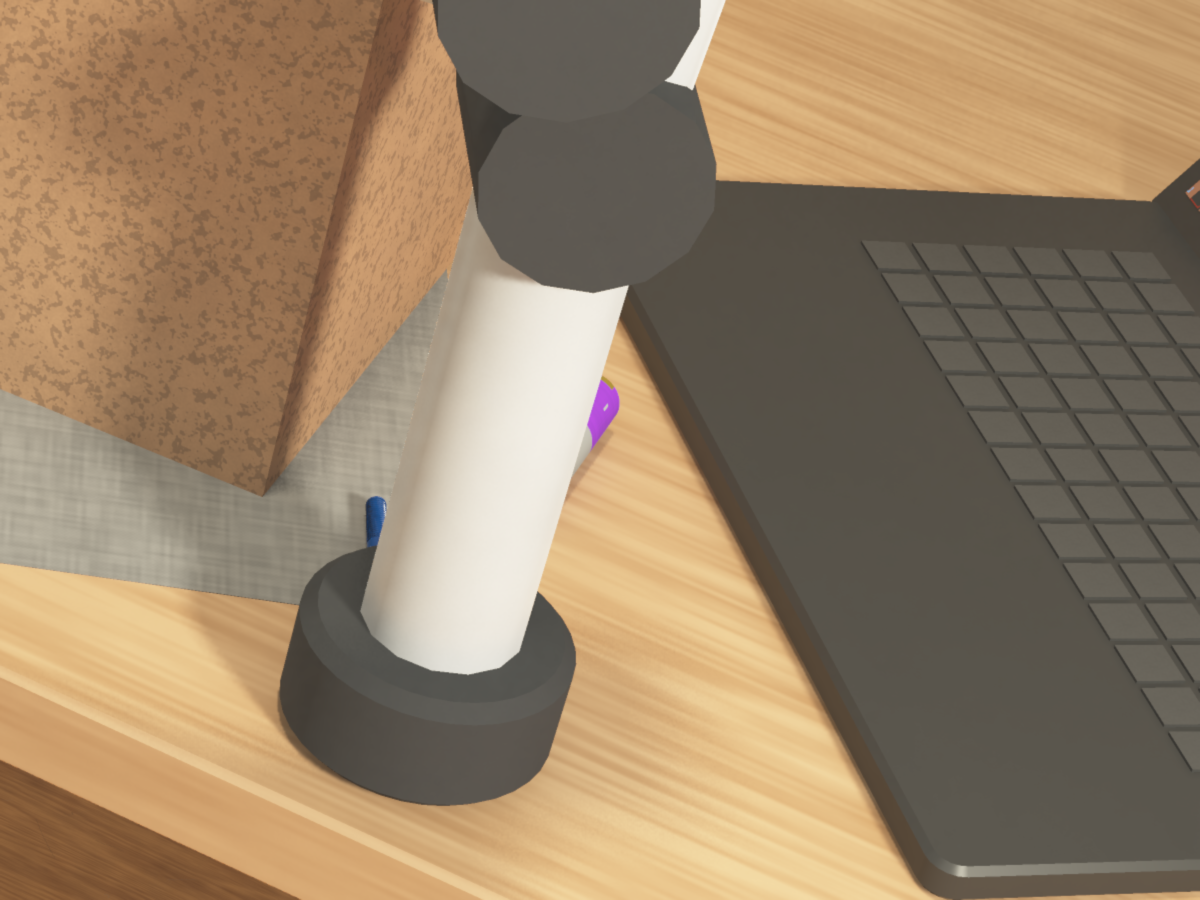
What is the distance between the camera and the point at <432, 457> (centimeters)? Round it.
92

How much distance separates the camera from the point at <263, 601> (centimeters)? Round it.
101

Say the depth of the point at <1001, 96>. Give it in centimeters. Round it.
136

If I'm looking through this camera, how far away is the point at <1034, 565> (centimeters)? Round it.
109

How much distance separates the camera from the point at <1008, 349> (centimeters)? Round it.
119

